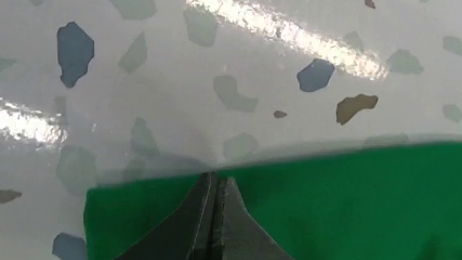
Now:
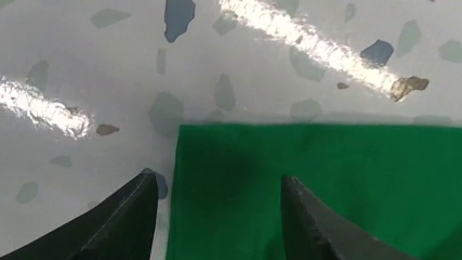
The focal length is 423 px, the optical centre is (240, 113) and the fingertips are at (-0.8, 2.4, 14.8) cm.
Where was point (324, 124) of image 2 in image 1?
[260, 161]
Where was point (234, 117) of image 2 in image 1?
[157, 165]
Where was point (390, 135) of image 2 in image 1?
[339, 164]
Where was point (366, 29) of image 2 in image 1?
[300, 48]
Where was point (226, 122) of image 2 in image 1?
[145, 175]
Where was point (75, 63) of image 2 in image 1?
out of view
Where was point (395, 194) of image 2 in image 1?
[351, 228]
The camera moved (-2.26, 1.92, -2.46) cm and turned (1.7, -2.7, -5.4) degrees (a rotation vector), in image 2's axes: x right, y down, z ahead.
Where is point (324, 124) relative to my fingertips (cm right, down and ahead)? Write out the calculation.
Match in image 1: (260, 161)
Lens distortion: small
Corrected for the turn = (260, 161) rotated by (-1.7, 2.7, 5.4) degrees = (275, 177)
Disparity in y = 177 - 124 = 53 px
Pixels from centre = 177 - 113 = 64 px
Depth = (focal length * move down - pixels from centre * move ahead) / disparity = (423 * 1.92 - 64 * (-2.46)) / 53 = (812.16 - (-157.44)) / 53 = 969.6 / 53 = 18.3 cm
Right of the camera = (x - centre x) * depth / focal length = (324 - 240) * 18.3 / 423 = 3.6 cm
Down from the camera = (y - centre y) * depth / focal length = (124 - 113) * 18.3 / 423 = 0.5 cm
From the fingertips = (right, down, depth) - fingertips = (3.6, 0.5, 18.3) - (-0.8, 2.4, 14.8) = (4.4, -1.9, 3.5) cm
If I closed now, would that point be between the fingertips? no
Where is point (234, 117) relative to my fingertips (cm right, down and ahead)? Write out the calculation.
Match in image 1: (157, 165)
Lens distortion: small
Corrected for the turn = (157, 165) rotated by (-1.7, 2.7, 5.4) degrees = (172, 170)
Disparity in x = 172 - 234 = -62 px
Pixels from centre = 172 - 240 = -68 px
Depth = (focal length * move right - pixels from centre * move ahead) / disparity = (423 * (-2.26) - (-68) * (-2.46)) / (-62) = (-955.98 - 167.28) / (-62) = -1123.26 / (-62) = 18.1 cm
Right of the camera = (x - centre x) * depth / focal length = (234 - 240) * 18.1 / 423 = -0.3 cm
Down from the camera = (y - centre y) * depth / focal length = (117 - 113) * 18.1 / 423 = 0.2 cm
From the fingertips = (right, down, depth) - fingertips = (-0.3, 0.2, 18.1) - (-0.8, 2.4, 14.8) = (0.5, -2.2, 3.3) cm
If I closed now, would that point be between the fingertips? no
